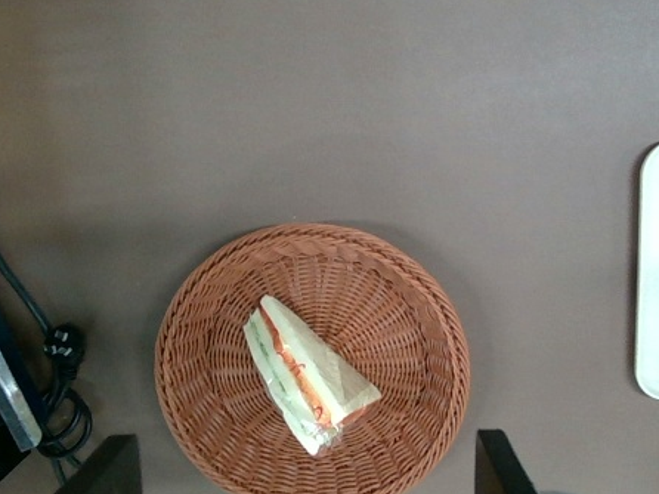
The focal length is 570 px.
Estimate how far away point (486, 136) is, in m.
0.541
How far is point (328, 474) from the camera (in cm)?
58.6
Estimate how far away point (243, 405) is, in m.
0.583
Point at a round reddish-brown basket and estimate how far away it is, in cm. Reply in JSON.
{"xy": [364, 295], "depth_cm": 55.4}
